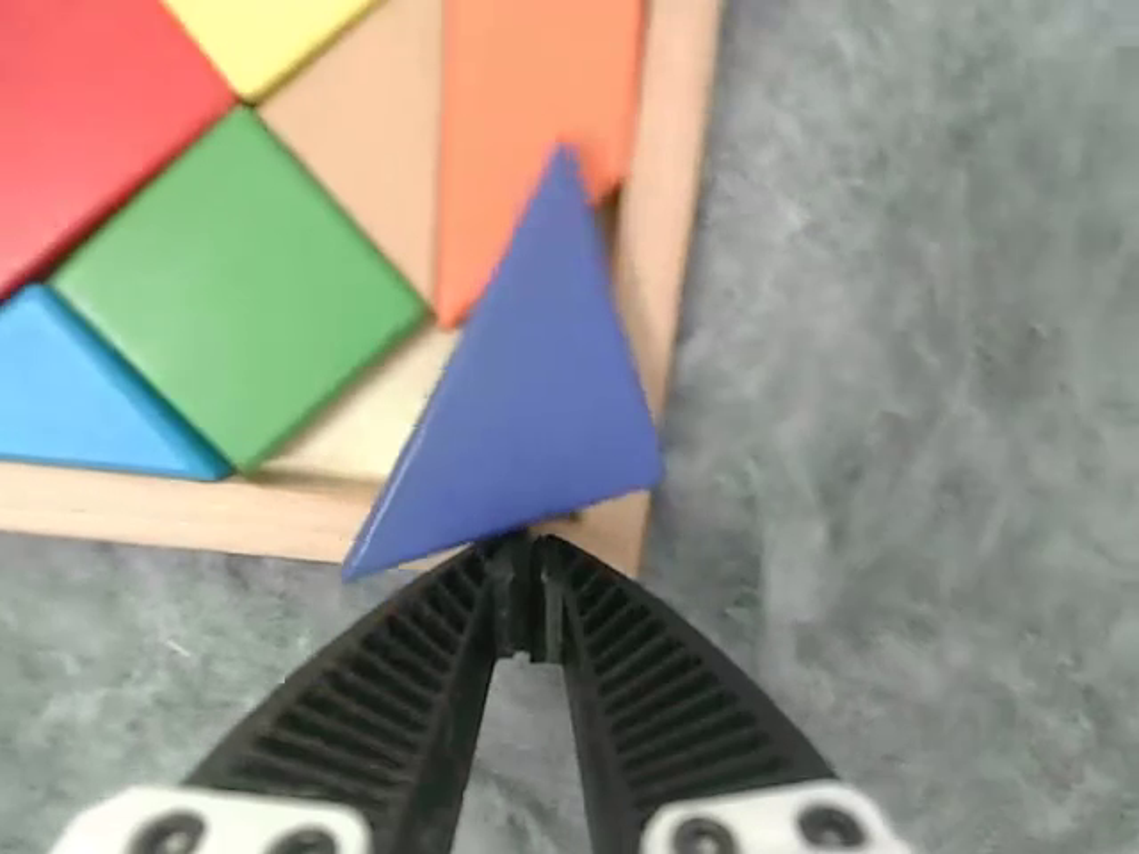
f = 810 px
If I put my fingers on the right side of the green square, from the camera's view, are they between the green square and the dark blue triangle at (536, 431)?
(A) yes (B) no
(A)
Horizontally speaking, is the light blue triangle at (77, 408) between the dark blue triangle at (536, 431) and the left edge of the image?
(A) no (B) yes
(B)
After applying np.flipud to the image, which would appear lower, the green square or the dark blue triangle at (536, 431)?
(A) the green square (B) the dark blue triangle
(A)
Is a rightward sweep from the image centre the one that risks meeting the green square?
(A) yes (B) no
(B)
